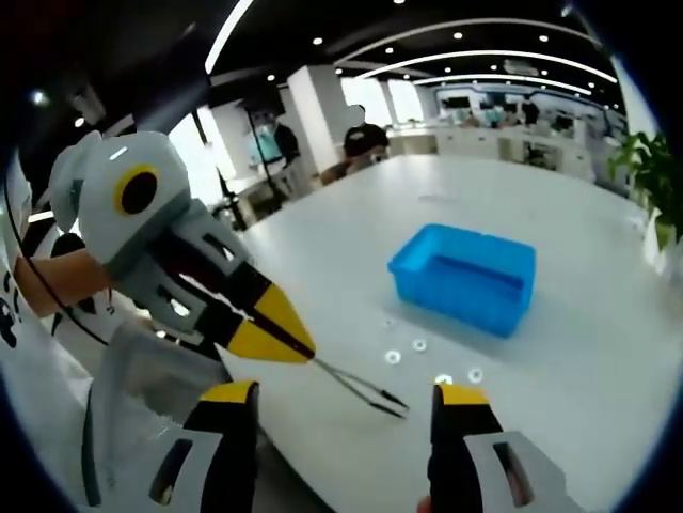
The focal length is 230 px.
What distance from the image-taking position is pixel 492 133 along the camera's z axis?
1670 mm

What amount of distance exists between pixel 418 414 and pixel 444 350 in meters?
0.07

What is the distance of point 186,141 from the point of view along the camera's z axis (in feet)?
8.65

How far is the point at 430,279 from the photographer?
0.749 feet

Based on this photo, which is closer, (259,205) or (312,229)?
(312,229)

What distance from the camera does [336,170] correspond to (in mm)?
2193

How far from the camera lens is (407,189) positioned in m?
0.62

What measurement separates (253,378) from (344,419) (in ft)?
0.41

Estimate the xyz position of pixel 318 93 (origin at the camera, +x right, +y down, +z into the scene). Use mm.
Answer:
(-435, -2967, 2856)

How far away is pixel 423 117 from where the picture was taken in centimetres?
471.9

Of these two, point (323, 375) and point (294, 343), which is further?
point (323, 375)

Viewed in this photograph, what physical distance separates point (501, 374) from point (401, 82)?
20.975ft

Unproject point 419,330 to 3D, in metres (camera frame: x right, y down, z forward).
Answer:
(0.085, 0.066, 0.240)

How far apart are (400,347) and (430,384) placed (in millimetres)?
55

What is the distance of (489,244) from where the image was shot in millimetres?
260

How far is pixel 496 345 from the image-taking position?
7.53 inches

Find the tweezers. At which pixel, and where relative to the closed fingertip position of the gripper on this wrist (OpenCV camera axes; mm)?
(363, 388), offset (14, 53, 77)

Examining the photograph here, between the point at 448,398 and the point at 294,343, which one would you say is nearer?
the point at 448,398
